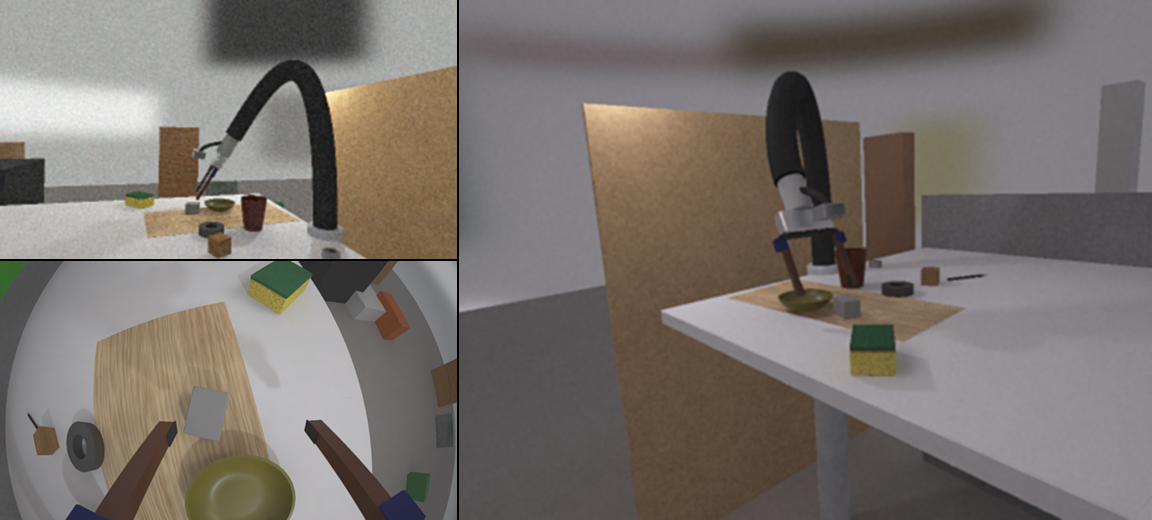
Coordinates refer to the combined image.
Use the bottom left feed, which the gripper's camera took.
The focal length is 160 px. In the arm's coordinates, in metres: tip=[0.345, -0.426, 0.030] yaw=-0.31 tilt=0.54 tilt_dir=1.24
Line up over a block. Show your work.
Block: pixel (206, 413)
Where the gripper would land: (238, 427)
Gap right in the image ≈ -0.029 m
Gap up in the image ≈ 0.013 m
Image right, in the arm's axes = (cos(yaw), sin(yaw)) = (cos(-0.31), sin(-0.31)) = (0.952, -0.305)
Image up, in the arm's axes = (-sin(yaw), cos(yaw)) = (0.305, 0.952)
Move = gap right × image right + gap up × image up = -0.029 × (0.952, -0.305) + 0.013 × (0.305, 0.952) = (-0.024, 0.021) m
New position = tip + move = (0.345, -0.426) + (-0.024, 0.021) = (0.321, -0.405) m
Length of the move = √((-0.024)² + 0.021²) = 0.032 m
Lined up already (within 0.02 m)? 0.032 ≥ 0.02, so no
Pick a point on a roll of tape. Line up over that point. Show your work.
Roll of tape: pixel (92, 446)
Where the gripper would land: (238, 427)
Gap right in the image ≈ -0.171 m
Gap up in the image ≈ -0.032 m
Image right, in the arm's axes = (cos(yaw), sin(yaw)) = (cos(-0.31), sin(-0.31)) = (0.952, -0.305)
Image up, in the arm's axes = (-sin(yaw), cos(yaw)) = (0.305, 0.952)
Move = gap right × image right + gap up × image up = -0.171 × (0.952, -0.305) + (-0.032) × (0.305, 0.952) = (-0.173, 0.022) m
New position = tip + move = (0.345, -0.426) + (-0.173, 0.022) = (0.172, -0.404) m
Length of the move = √((-0.173)² + 0.022²) = 0.174 m
Lined up already (within 0.02 m)? 0.174 ≥ 0.02, so no
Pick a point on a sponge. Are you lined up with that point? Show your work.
Sponge: pixel (278, 284)
Where the gripper would land: (238, 427)
Gap right in the image ≈ 0.052 m
Gap up in the image ≈ 0.166 m
Image right, in the arm's axes = (cos(yaw), sin(yaw)) = (cos(-0.31), sin(-0.31)) = (0.952, -0.305)
Image up, in the arm's axes = (-sin(yaw), cos(yaw)) = (0.305, 0.952)
Move = gap right × image right + gap up × image up = 0.052 × (0.952, -0.305) + 0.166 × (0.305, 0.952) = (0.100, 0.142) m
New position = tip + move = (0.345, -0.426) + (0.100, 0.142) = (0.445, -0.284) m
Length of the move = √(0.100² + 0.142²) = 0.174 m
Lined up (within 0.02 m)? 0.174 ≥ 0.02, so no
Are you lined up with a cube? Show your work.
Cube: pixel (51, 438)
Where the gripper would land: (238, 427)
Gap right in the image ≈ -0.291 m
Gap up in the image ≈ -0.041 m
Image right, in the arm's axes = (cos(yaw), sin(yaw)) = (cos(-0.31), sin(-0.31)) = (0.952, -0.305)
Image up, in the arm's axes = (-sin(yaw), cos(yaw)) = (0.305, 0.952)
Move = gap right × image right + gap up × image up = -0.291 × (0.952, -0.305) + (-0.041) × (0.305, 0.952) = (-0.290, 0.050) m
New position = tip + move = (0.345, -0.426) + (-0.290, 0.050) = (0.055, -0.376) m
Length of the move = √((-0.290)² + 0.050²) = 0.294 m
Lined up (within 0.02 m)? 0.294 ≥ 0.02, so no
